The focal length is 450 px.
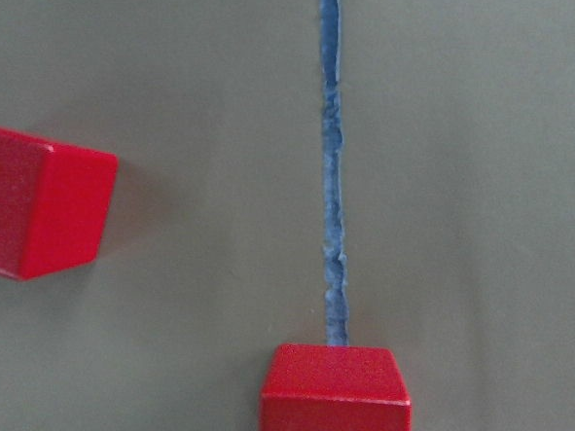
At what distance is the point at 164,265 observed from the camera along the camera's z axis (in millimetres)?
202

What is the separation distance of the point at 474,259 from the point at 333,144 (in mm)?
77

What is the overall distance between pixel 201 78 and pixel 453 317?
0.15m

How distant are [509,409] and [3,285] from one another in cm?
23.3

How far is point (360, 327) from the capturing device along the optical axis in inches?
7.70

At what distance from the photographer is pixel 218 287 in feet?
0.66

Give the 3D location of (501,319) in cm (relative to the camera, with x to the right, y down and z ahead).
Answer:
(9.1, 4.4, 19.1)

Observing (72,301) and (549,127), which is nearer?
(549,127)

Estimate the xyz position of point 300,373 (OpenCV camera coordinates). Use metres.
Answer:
(0.005, 0.058, 0.165)

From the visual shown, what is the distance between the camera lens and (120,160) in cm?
20.2

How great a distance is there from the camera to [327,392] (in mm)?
150

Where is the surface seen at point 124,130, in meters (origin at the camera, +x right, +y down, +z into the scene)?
(-0.073, -0.038, 0.201)

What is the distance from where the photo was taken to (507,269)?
18.9cm

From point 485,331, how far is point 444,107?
0.10 m

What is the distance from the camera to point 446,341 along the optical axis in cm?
19.3

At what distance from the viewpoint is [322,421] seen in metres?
0.15

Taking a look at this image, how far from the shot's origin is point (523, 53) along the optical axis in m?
0.18

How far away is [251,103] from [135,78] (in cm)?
5.3

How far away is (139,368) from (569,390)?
0.19 m
